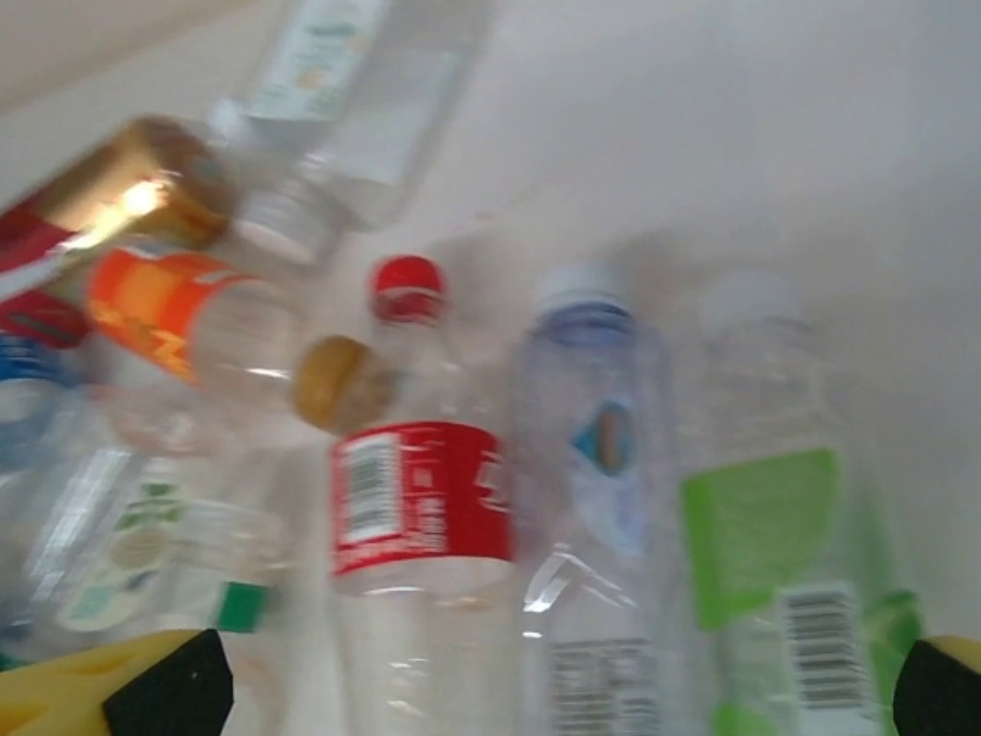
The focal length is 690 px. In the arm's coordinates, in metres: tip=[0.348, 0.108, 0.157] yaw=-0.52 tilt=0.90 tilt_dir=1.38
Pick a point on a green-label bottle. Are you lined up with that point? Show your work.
Green-label bottle: pixel (785, 579)
Where the gripper would land if lowered vertically: (698, 678)
Gap right in the picture: about 0.024 m
Gap up in the picture: about 0.023 m
Picture right, in the arm's axes = (cos(yaw), sin(yaw)) = (cos(-0.52), sin(-0.52)) = (0.868, -0.497)
Picture up, in the arm's axes = (-sin(yaw), cos(yaw)) = (0.497, 0.868)
Move = gap right * picture right + gap up * picture up = 0.024 * (0.868, -0.497) + 0.023 * (0.497, 0.868) = (0.032, 0.008) m
Goal = tip + move = (0.348, 0.108) + (0.032, 0.008) = (0.380, 0.116) m
Distance to move = sqrt(0.032^2 + 0.008^2) = 0.033 m
Lined up (within 0.02 m)? 0.033 >= 0.02, so no
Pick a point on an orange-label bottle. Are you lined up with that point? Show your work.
Orange-label bottle: pixel (177, 316)
Where the gripper would land if lowered vertically: (698, 678)
Gap right in the picture: about -0.210 m
Gap up in the picture: about 0.143 m
Picture right, in the arm's axes = (cos(yaw), sin(yaw)) = (cos(-0.52), sin(-0.52)) = (0.868, -0.497)
Picture up, in the arm's axes = (-sin(yaw), cos(yaw)) = (0.497, 0.868)
Move = gap right * picture right + gap up * picture up = -0.210 * (0.868, -0.497) + 0.143 * (0.497, 0.868) = (-0.111, 0.228) m
Goal = tip + move = (0.348, 0.108) + (-0.111, 0.228) = (0.237, 0.336) m
Distance to move = sqrt((-0.111)^2 + 0.228^2) = 0.254 m
Lined up (within 0.02 m)? 0.254 >= 0.02, so no
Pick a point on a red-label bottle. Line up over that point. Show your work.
Red-label bottle: pixel (421, 509)
Where the gripper would land if lowered vertically: (698, 678)
Gap right in the picture: about -0.081 m
Gap up in the picture: about 0.049 m
Picture right, in the arm's axes = (cos(yaw), sin(yaw)) = (cos(-0.52), sin(-0.52)) = (0.868, -0.497)
Picture up, in the arm's axes = (-sin(yaw), cos(yaw)) = (0.497, 0.868)
Move = gap right * picture right + gap up * picture up = -0.081 * (0.868, -0.497) + 0.049 * (0.497, 0.868) = (-0.046, 0.083) m
Goal = tip + move = (0.348, 0.108) + (-0.046, 0.083) = (0.302, 0.191) m
Distance to move = sqrt((-0.046)^2 + 0.083^2) = 0.095 m
Lined up before moving (within 0.02 m)? 0.095 >= 0.02, so no
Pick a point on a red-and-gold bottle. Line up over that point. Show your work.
Red-and-gold bottle: pixel (91, 202)
Where the gripper would land if lowered vertically: (698, 678)
Gap right in the picture: about -0.289 m
Gap up in the picture: about 0.223 m
Picture right, in the arm's axes = (cos(yaw), sin(yaw)) = (cos(-0.52), sin(-0.52)) = (0.868, -0.497)
Picture up, in the arm's axes = (-sin(yaw), cos(yaw)) = (0.497, 0.868)
Move = gap right * picture right + gap up * picture up = -0.289 * (0.868, -0.497) + 0.223 * (0.497, 0.868) = (-0.140, 0.337) m
Goal = tip + move = (0.348, 0.108) + (-0.140, 0.337) = (0.208, 0.445) m
Distance to move = sqrt((-0.140)^2 + 0.337^2) = 0.365 m
Lined up before moving (within 0.02 m)? 0.365 >= 0.02, so no
